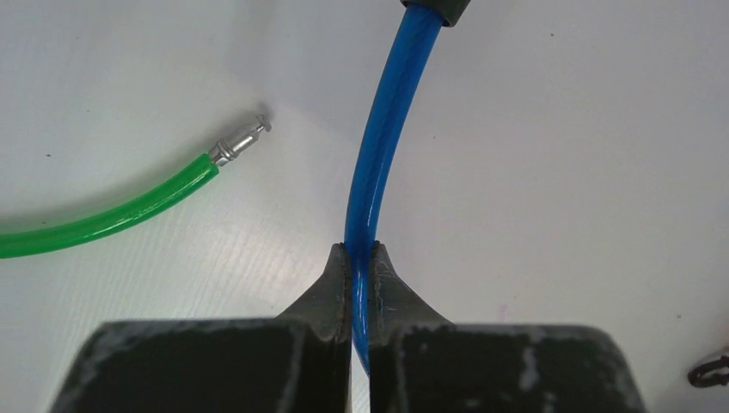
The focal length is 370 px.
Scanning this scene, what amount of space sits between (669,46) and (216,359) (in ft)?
0.884

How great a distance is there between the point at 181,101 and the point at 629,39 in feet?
0.768

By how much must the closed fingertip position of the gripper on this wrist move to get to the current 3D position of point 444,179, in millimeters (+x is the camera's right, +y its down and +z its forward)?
(46, -34, 61)

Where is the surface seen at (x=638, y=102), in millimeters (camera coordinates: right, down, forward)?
(158, -61, 213)

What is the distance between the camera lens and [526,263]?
24.4 centimetres

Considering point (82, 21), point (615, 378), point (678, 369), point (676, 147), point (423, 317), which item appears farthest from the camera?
point (678, 369)

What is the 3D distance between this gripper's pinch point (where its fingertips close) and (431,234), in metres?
0.084

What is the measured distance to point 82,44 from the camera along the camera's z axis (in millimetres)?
157

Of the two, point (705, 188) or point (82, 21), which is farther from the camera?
point (705, 188)

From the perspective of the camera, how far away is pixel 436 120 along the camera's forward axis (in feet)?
0.645

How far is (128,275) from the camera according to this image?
0.657ft

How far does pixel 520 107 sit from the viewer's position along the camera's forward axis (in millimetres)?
202

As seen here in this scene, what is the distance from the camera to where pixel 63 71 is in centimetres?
16.0

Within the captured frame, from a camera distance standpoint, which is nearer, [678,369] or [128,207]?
[128,207]

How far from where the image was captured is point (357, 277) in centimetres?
10.7

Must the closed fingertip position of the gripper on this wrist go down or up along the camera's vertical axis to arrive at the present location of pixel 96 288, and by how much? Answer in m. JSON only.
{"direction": "down", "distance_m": 0.026}

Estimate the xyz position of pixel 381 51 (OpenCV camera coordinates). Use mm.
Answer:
(7, -76, 179)

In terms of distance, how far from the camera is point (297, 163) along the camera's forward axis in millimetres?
193

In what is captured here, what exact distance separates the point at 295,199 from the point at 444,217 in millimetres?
88

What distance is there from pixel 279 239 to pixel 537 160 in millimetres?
156

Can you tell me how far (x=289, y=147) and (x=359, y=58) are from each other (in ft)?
0.184

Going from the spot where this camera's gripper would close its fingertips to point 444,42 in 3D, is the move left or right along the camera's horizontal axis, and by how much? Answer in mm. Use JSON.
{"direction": "right", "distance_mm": 40}

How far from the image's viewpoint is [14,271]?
18.9 cm

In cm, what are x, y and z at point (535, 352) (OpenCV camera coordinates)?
(1.5, 1.3, 3.3)

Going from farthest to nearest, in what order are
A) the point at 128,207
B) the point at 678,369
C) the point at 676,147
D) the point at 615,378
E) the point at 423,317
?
the point at 678,369
the point at 676,147
the point at 128,207
the point at 423,317
the point at 615,378

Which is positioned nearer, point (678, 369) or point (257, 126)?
point (257, 126)

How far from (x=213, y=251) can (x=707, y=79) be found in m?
0.302
